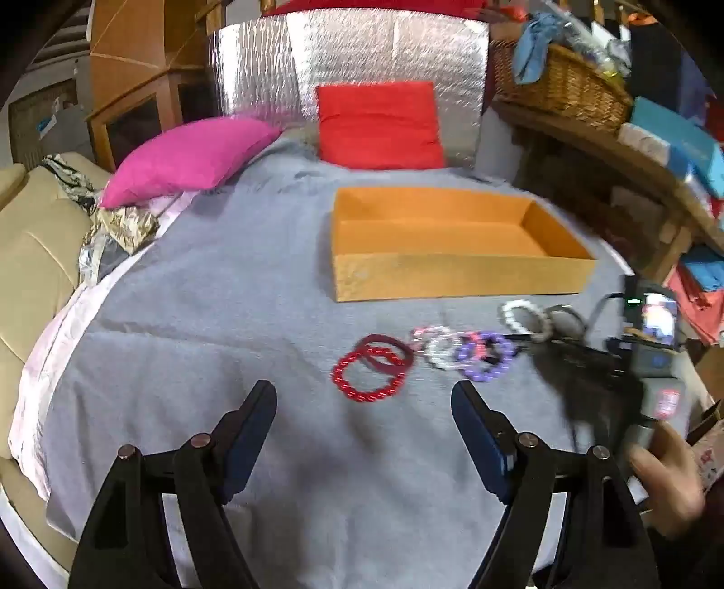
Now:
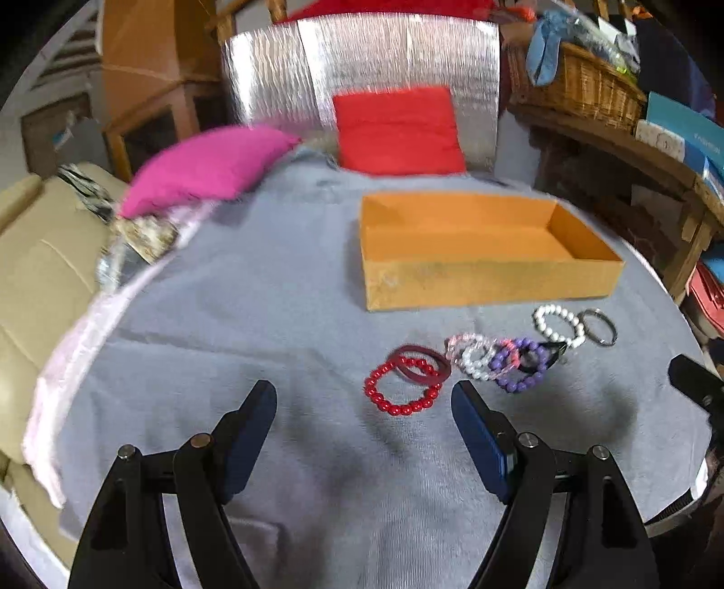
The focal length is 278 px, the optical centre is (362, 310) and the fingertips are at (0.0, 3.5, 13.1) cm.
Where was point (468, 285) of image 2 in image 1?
[437, 278]
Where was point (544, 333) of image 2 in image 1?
[510, 327]
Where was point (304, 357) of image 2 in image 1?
[275, 346]
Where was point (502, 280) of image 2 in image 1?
[472, 275]
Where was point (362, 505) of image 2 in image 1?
[331, 490]
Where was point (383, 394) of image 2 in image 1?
[349, 382]
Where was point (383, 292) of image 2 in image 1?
[353, 284]
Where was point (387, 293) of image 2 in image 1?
[356, 285]
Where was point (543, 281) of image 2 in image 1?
[513, 277]
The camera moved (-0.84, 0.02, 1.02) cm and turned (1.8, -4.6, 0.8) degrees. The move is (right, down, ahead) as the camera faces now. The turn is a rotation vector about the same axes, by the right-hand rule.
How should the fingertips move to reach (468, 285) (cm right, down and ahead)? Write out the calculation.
Match in image 1: (437, 278)
Lens distortion: small
With the camera's turn undone = (437, 278) rotated by (-1.8, 4.6, -0.8) degrees = (461, 285)
Shift in x = 461 - 468 = -7 px, too small to triangulate
Depth ≈ 28.0 cm
Right of the camera ≈ 11.3 cm
Down from the camera ≈ -2.7 cm
Offset = (right, down, depth) - fingertips = (11.3, -2.7, 28.0) - (0.0, 3.5, 13.1) = (11.3, -6.2, 14.9) cm
Would the fingertips close on that exact spot? no
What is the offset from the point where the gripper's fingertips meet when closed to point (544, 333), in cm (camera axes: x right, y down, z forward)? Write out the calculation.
Match in image 1: (510, 327)
Lens distortion: too large to triangulate
Depth ≈ 25.7 cm
Right of the camera ≈ 20.0 cm
Down from the camera ≈ 2.5 cm
Offset = (right, down, depth) - fingertips = (20.0, 2.5, 25.7) - (0.0, 3.5, 13.1) = (20.0, -1.0, 12.6) cm
Would the fingertips close on that exact spot? no
